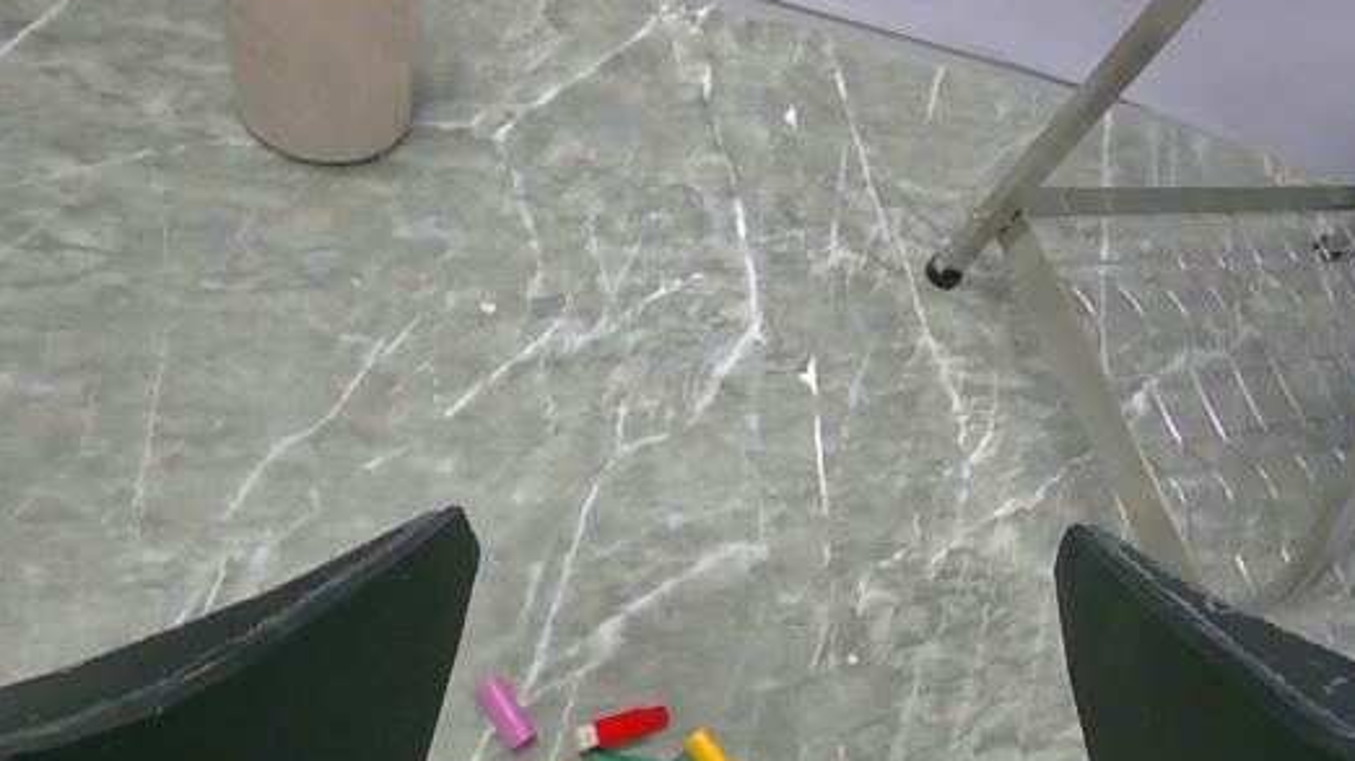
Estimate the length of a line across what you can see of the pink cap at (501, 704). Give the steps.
True size ≈ 3.1 cm
Edge pixels: (488, 682), (524, 745)
Apparent size = √((524 − 488)² + (745 − 682)²) = 73 px
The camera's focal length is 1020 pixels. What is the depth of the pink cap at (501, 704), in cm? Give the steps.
Distance from the camera = focal length × true size ÷ apparent size = 1020 × 3.1 ÷ 73 = 43.3 cm
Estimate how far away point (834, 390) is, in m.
0.577
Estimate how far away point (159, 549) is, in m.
0.414
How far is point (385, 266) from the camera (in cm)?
51.0
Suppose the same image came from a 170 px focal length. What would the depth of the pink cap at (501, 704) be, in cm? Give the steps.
Distance from the camera = focal length × true size ÷ apparent size = 170 × 3.1 ÷ 73 = 7.2 cm
